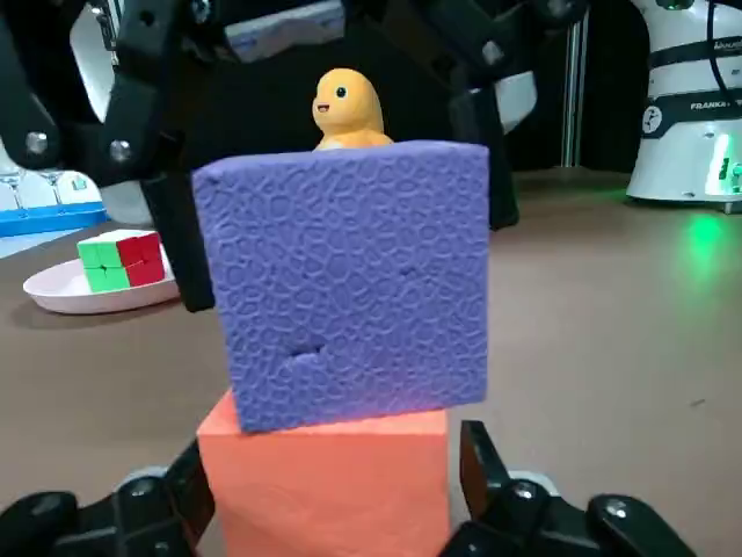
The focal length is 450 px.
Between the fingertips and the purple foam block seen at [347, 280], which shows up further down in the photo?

The fingertips.

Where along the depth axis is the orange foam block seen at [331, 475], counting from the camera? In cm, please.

Around 10.5 centimetres.

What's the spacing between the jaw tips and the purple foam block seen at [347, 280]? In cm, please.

Around 8.2 centimetres.

